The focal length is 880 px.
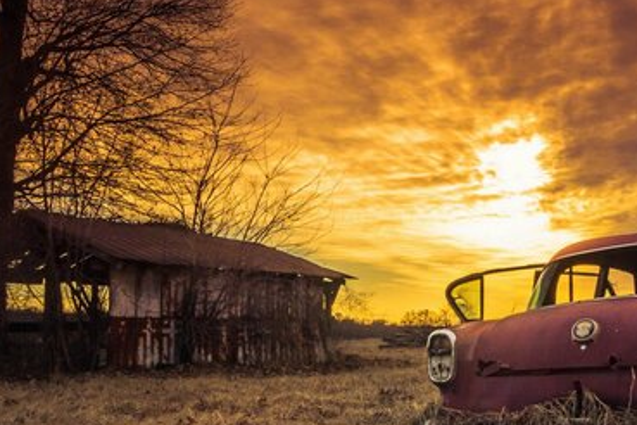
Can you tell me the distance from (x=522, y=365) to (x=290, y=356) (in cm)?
1523

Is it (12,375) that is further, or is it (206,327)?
(206,327)

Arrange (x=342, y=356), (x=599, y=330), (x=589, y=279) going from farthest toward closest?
(x=342, y=356) → (x=589, y=279) → (x=599, y=330)

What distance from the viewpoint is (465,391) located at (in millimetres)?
5716

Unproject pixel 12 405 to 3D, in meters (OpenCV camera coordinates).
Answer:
(-3.61, 2.28, 10.49)

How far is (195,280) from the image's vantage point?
63.0ft

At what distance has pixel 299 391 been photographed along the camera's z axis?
1241 cm

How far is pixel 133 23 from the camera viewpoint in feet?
63.4

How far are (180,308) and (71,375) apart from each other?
13.6 ft

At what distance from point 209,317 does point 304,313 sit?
2.70 meters

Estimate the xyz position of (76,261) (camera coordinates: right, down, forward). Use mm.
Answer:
(-4538, 935, 16746)

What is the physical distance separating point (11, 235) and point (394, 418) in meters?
11.2

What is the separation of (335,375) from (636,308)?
1239 cm

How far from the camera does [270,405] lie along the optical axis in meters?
10.0

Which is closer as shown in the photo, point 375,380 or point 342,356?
point 375,380

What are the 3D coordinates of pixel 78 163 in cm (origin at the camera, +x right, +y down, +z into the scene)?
(-481, -98, 1796)

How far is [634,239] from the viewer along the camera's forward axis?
20.2ft

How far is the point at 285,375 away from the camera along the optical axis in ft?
56.8

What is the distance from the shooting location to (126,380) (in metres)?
14.6

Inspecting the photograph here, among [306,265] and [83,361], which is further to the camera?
[306,265]

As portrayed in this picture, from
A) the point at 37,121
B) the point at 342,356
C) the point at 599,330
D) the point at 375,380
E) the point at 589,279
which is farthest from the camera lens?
the point at 342,356

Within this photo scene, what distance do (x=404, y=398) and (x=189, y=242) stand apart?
12.3 meters

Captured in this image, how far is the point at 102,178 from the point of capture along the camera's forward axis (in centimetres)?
1779
